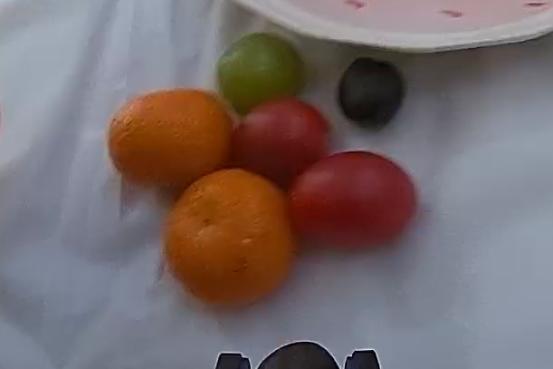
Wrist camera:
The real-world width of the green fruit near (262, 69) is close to 31 millimeters.
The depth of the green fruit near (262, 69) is 194 millimeters.
